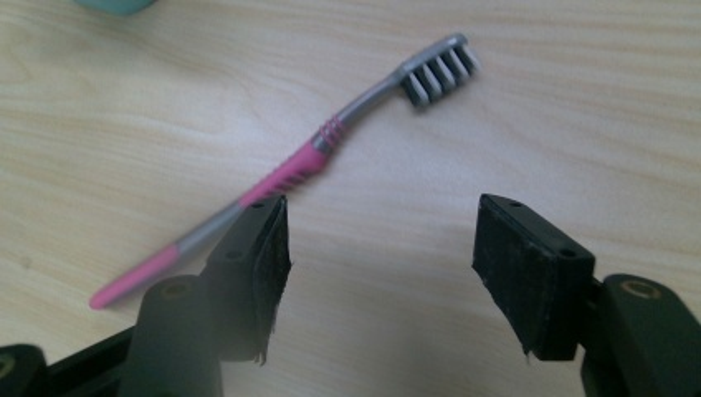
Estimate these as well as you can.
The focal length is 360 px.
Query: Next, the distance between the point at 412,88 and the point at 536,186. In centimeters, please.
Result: 5.9
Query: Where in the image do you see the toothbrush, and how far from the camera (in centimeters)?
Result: 305,161, 14.0 centimeters
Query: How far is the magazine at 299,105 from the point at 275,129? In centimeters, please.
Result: no magazine in view
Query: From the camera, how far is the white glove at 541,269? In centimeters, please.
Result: not in the image
